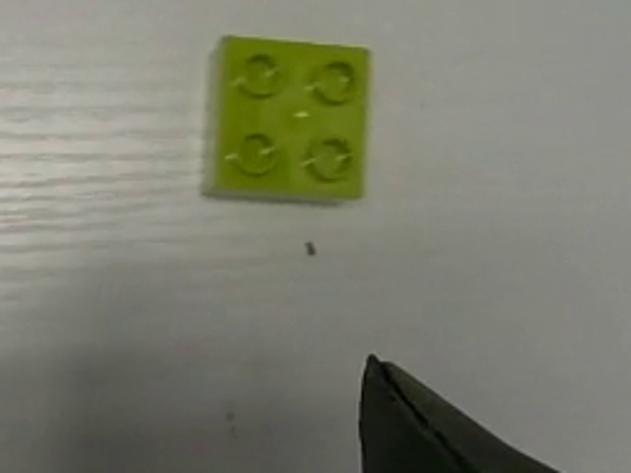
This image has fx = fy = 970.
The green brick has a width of 1.3 inches.
